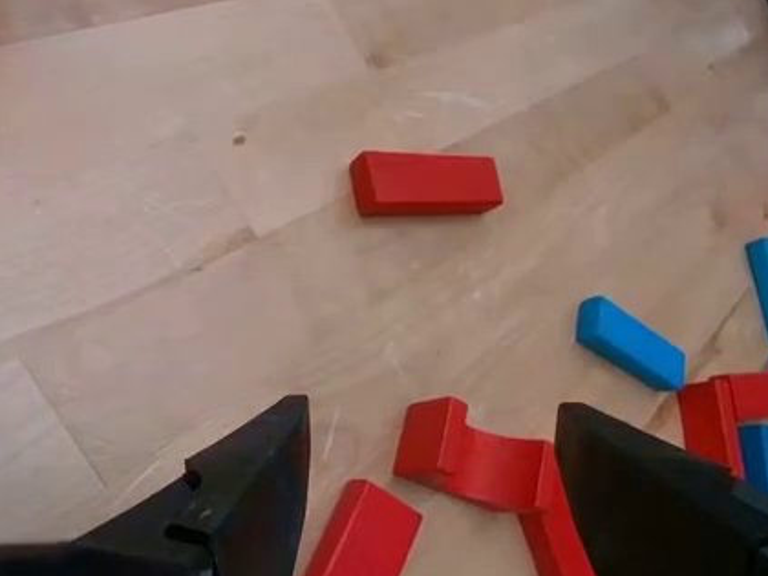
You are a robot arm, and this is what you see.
- Compared with the blue block seen at (x=617, y=335), does the blue brick seen at (x=767, y=458) have more room between it and the photo's bottom edge?
- No
- Which would be the incorrect pick if the instruction was 'take the one on the left in this view', the blue block seen at (x=617, y=335) or the blue brick seen at (x=767, y=458)?
- The blue brick
- To give the blue brick seen at (x=767, y=458) more sideways clearance from the blue block seen at (x=617, y=335), which way should the blue brick seen at (x=767, y=458) be slid in the image, left or right?
- Right
